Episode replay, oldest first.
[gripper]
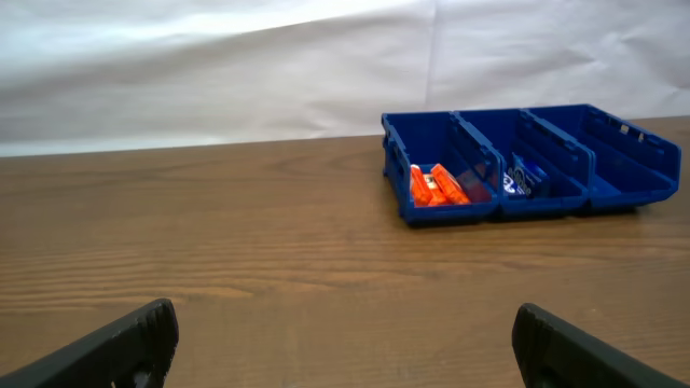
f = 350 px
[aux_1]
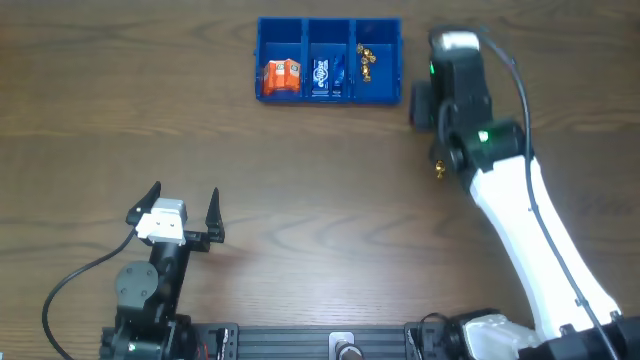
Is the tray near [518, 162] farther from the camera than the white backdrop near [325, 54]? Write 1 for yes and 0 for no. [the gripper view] 0
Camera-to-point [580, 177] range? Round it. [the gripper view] Roughly 15 inches from the viewpoint.
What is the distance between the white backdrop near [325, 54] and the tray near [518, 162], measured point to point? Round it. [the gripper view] Roughly 13 inches.
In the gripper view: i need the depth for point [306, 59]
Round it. Close to 21 inches.
